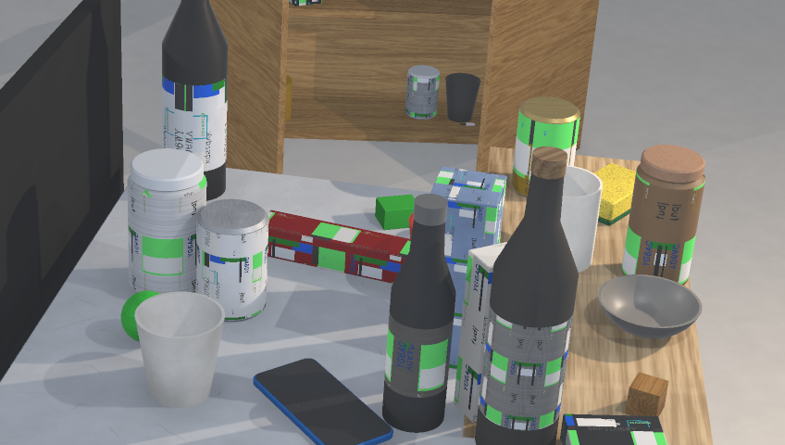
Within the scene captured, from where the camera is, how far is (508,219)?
1896 mm

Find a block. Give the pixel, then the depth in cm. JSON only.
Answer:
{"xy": [646, 396], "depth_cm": 153.2}

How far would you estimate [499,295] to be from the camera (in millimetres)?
1399

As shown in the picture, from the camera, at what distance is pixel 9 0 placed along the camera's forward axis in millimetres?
4263

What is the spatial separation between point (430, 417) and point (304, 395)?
0.13 meters

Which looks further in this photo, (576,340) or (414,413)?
(576,340)

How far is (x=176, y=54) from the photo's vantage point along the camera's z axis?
180.2 centimetres

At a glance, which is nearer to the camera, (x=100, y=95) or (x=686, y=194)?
(x=686, y=194)

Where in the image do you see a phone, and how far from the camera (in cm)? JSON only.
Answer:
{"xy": [321, 405], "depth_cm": 151.7}

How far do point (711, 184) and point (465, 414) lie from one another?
212.2cm

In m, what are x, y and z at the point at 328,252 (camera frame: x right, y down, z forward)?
(-0.071, 0.033, 1.754)

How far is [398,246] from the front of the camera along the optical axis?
1747mm

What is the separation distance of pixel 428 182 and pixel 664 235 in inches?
68.95

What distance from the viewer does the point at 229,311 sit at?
5.395ft

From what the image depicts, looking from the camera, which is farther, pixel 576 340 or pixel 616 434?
pixel 576 340

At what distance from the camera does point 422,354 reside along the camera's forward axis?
4.792ft

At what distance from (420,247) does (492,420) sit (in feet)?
0.57

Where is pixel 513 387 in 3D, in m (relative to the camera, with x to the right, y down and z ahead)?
(0.109, 0.148, 1.426)

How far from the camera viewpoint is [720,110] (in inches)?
153.92
